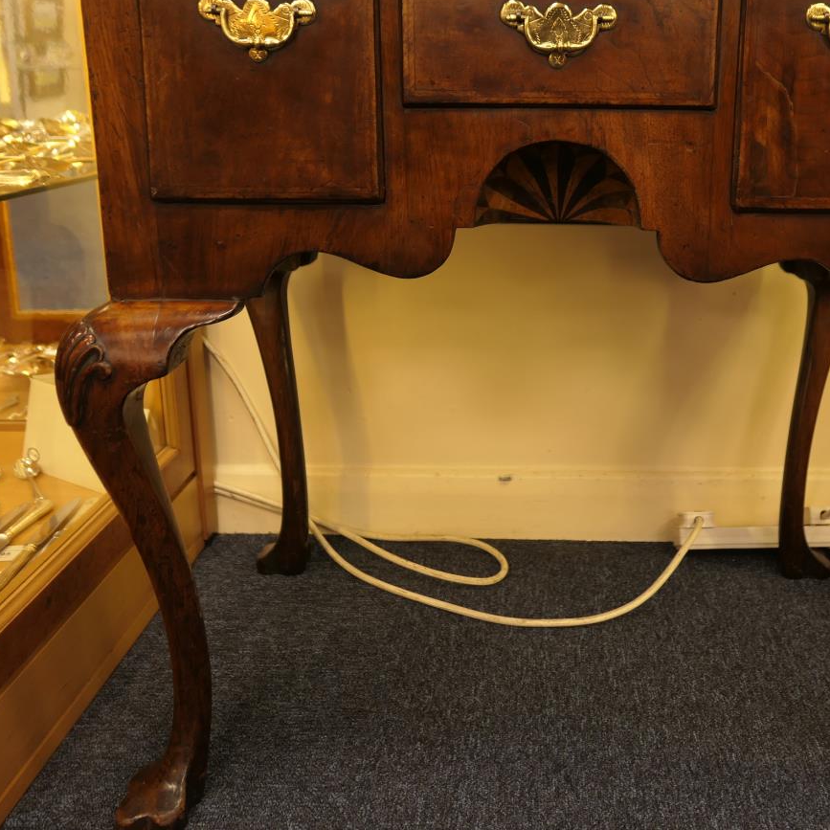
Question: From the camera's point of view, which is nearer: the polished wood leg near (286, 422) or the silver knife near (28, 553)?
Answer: the silver knife

